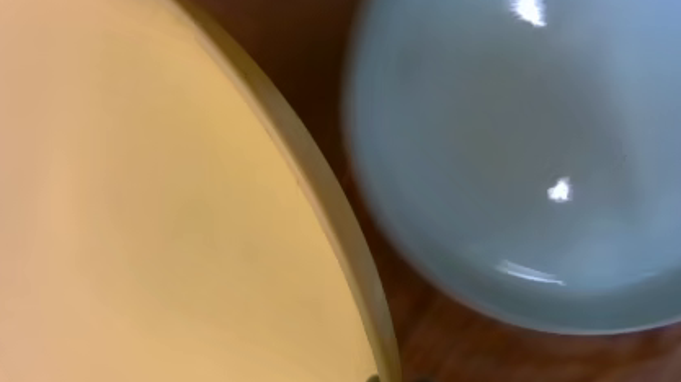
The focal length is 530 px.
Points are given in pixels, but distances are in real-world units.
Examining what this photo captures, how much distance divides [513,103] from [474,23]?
3.6 centimetres

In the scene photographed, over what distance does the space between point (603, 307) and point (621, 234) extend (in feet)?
0.12

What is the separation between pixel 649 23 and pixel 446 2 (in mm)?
77

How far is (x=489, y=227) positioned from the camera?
0.759 ft

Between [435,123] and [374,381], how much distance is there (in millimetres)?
162

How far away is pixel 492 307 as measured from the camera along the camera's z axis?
0.782 ft

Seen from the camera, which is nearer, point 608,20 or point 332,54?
point 608,20

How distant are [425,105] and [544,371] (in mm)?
138

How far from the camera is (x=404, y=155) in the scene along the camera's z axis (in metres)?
0.24

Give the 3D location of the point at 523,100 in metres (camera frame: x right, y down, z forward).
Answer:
(0.076, -0.037, 0.214)

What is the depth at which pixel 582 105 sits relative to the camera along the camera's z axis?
0.20m

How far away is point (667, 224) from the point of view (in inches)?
7.76

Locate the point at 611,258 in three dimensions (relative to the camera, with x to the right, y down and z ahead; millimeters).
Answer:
(114, 29, 211)

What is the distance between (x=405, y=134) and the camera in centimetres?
24.0

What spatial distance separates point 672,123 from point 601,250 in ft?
0.19

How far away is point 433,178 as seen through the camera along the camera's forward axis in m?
0.24

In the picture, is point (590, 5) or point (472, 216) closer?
point (590, 5)

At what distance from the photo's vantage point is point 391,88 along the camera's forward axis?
239 millimetres

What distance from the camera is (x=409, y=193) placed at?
243mm

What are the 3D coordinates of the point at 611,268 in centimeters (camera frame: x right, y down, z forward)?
(11.5, 3.3, 21.2)

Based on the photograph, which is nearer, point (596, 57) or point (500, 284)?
point (596, 57)
